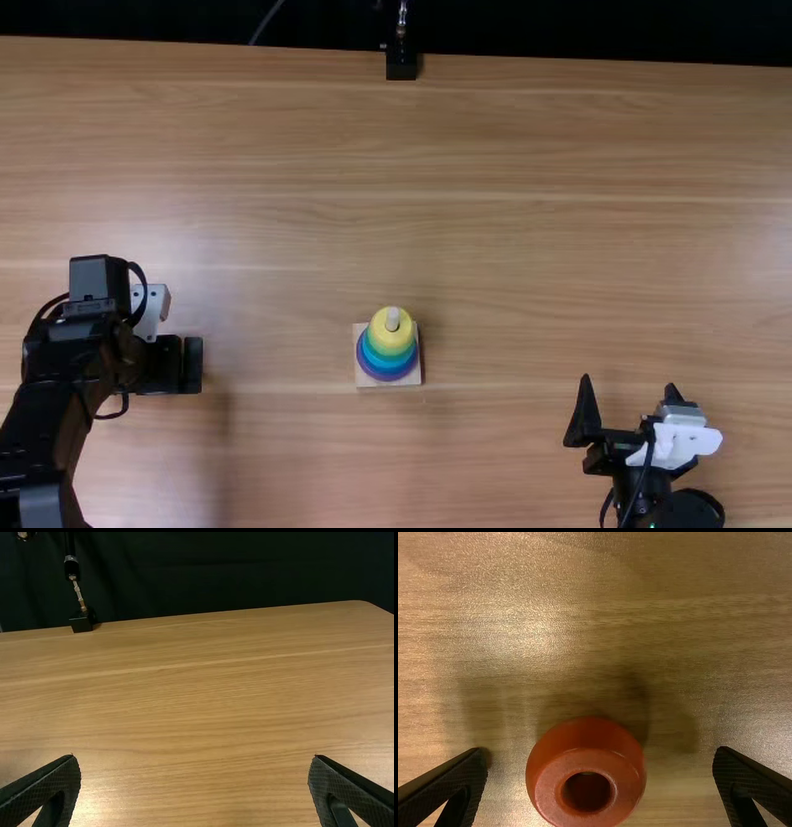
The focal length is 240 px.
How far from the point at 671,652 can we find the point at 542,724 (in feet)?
0.180

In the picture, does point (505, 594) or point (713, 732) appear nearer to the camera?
point (505, 594)

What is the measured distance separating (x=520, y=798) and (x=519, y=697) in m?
0.047

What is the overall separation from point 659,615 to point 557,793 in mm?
69

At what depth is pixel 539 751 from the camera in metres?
0.079

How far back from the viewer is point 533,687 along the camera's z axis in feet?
0.287

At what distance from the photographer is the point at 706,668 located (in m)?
0.089

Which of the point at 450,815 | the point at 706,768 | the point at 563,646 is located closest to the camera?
the point at 450,815

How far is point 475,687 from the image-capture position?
0.086 meters

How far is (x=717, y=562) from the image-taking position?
0.254 ft

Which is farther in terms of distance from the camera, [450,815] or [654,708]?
[654,708]

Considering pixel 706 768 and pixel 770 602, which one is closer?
pixel 770 602

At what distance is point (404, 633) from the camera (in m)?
0.078

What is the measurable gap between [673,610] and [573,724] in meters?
0.051

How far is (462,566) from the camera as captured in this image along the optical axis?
73 millimetres

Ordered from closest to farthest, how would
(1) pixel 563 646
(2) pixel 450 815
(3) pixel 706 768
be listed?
(2) pixel 450 815, (1) pixel 563 646, (3) pixel 706 768

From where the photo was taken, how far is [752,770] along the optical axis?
66 mm

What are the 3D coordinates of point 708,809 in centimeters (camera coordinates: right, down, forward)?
(5.2, 6.2, 11.3)

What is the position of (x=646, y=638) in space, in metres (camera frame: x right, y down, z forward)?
(0.017, -0.014, 0.084)

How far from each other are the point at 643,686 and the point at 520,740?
52 mm

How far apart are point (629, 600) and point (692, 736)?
6.0 centimetres

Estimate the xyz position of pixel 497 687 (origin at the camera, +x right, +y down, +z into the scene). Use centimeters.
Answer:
(-3.6, 0.3, 8.7)

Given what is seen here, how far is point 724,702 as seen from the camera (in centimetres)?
9.4
